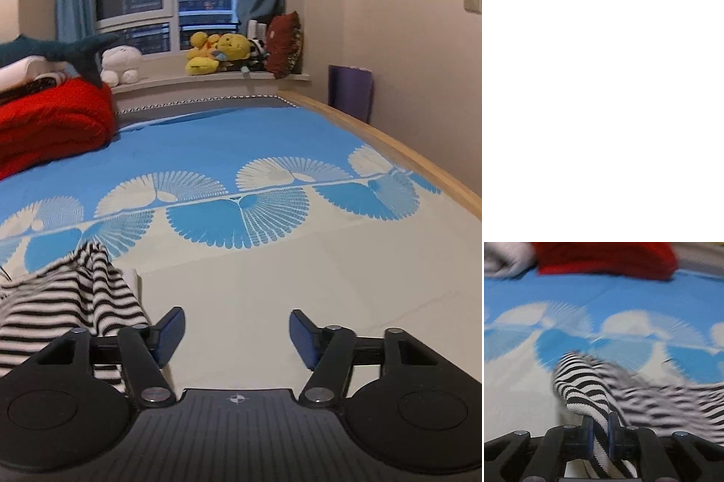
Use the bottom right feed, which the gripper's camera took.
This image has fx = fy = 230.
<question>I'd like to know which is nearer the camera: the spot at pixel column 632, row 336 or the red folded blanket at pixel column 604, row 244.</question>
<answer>Weighing the spot at pixel column 632, row 336 against the red folded blanket at pixel column 604, row 244 for camera distance, the nearer is the spot at pixel column 632, row 336.</answer>
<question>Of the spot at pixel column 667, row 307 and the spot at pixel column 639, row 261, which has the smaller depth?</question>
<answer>In the comparison between the spot at pixel column 667, row 307 and the spot at pixel column 639, row 261, the closer to the camera is the spot at pixel column 667, row 307.</answer>
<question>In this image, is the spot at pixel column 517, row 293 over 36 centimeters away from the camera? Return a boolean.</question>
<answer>True</answer>
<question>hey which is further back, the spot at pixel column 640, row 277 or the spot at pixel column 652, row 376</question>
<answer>Between the spot at pixel column 640, row 277 and the spot at pixel column 652, row 376, the one lying at greater depth is the spot at pixel column 640, row 277.</answer>
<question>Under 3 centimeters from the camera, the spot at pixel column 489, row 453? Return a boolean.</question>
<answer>False</answer>
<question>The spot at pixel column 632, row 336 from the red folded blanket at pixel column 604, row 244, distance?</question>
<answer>The distance separating the spot at pixel column 632, row 336 and the red folded blanket at pixel column 604, row 244 is roughly 43.6 centimeters.</answer>
